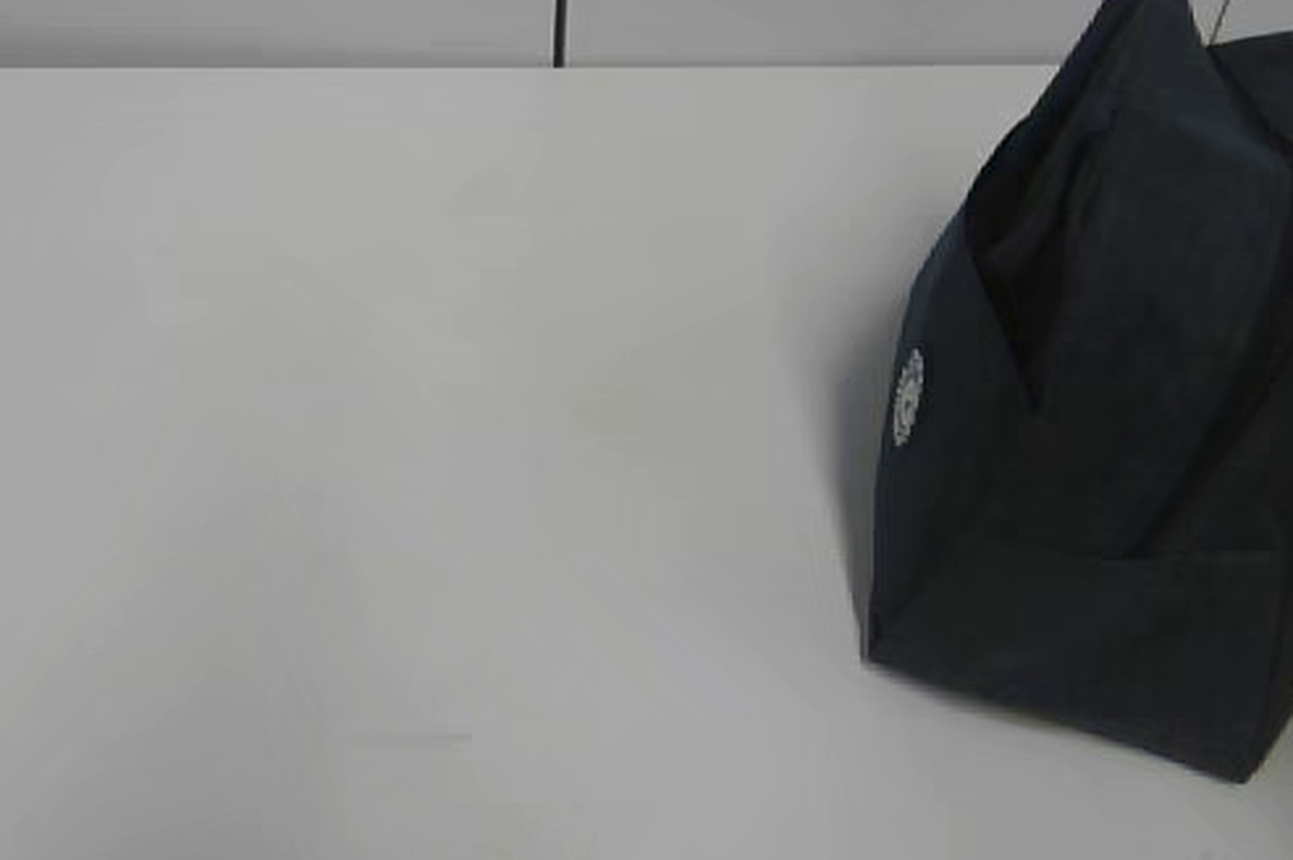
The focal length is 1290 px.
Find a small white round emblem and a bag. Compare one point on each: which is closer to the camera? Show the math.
Small white round emblem: at (908, 386), depth ≈ 42.5 cm
Bag: at (1160, 460), depth ≈ 33.0 cm
Comparison: 33.0 < 42.5
Closer: bag
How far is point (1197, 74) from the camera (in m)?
0.351
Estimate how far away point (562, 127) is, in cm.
65.3
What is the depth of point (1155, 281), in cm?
31.5
